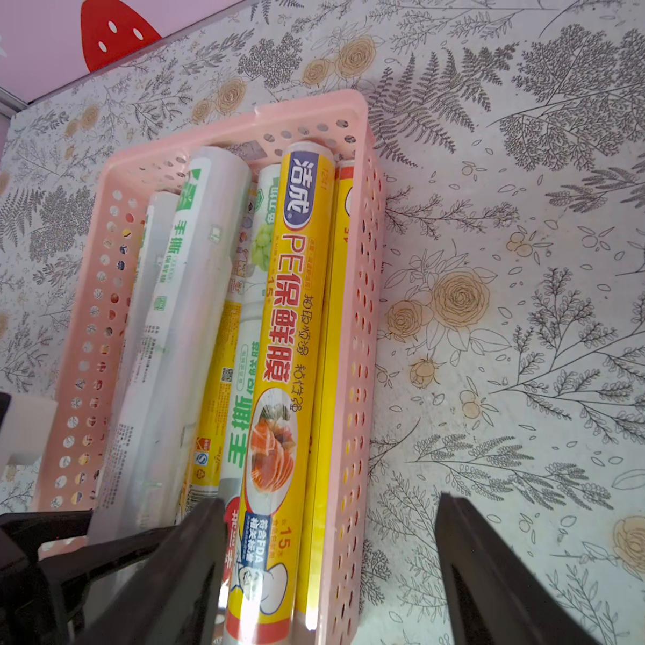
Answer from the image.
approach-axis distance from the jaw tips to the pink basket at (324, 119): 0.21 metres
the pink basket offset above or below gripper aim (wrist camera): up by 0.09 metres
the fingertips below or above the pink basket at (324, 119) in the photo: below
